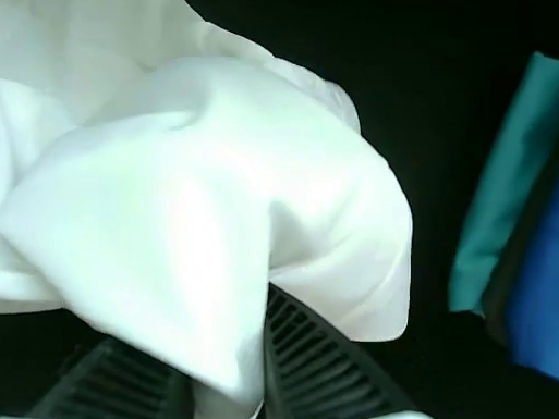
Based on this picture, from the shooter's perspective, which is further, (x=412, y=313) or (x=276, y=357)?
(x=412, y=313)

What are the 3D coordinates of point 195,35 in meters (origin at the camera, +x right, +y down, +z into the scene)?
(-0.043, -0.089, 0.250)

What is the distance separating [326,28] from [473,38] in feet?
0.281

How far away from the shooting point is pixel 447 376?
0.988 ft

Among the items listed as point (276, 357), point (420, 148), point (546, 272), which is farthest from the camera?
point (420, 148)

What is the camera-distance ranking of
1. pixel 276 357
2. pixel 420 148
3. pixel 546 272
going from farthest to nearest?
pixel 420 148
pixel 546 272
pixel 276 357

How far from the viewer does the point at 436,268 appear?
29.8 centimetres

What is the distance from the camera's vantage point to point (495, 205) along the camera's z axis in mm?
269

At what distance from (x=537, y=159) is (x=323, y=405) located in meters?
0.228

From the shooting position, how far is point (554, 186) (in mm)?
245

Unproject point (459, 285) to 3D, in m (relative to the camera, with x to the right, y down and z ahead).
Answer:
(0.095, 0.040, 0.268)

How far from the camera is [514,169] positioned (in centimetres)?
27.0

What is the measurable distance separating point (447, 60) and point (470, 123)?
1.53 inches

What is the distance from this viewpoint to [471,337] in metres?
0.301

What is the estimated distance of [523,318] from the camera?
0.224m

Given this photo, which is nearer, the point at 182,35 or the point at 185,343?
the point at 185,343

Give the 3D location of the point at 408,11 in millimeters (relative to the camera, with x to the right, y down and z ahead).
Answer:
(74, -114, 291)

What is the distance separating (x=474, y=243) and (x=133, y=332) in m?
0.212

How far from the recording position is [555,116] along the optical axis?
27.1 centimetres

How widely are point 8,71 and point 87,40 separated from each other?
4.1cm

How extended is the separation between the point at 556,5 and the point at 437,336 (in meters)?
0.206

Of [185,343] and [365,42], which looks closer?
[185,343]

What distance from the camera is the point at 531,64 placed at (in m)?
0.281
